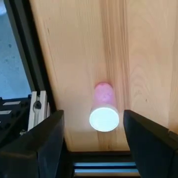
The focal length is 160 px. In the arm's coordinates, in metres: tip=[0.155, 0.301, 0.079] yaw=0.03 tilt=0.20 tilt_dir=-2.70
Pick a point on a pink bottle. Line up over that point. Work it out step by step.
Pink bottle: at (104, 107)
Spot straight below the gripper: (105, 70)
Offset right in the picture ≈ 0.004 m
Offset up in the picture ≈ -0.013 m
Picture right, in the arm's axes = (cos(yaw), sin(yaw)) = (cos(0.03), sin(0.03)) = (1.000, 0.030)
Picture up, in the arm's axes = (-sin(yaw), cos(yaw)) = (-0.030, 1.000)
Move = offset right · picture right + offset up · picture up = 0.004 · (1.000, 0.030) + (-0.013) · (-0.030, 1.000) = (0.004, -0.013) m
New position = tip + move = (0.155, 0.301) + (0.004, -0.013) = (0.159, 0.288) m
Length of the move = √(0.004² + (-0.013)²) = 0.014 m
Lined up already (within 0.02 m)? 0.014 < 0.02, so yes
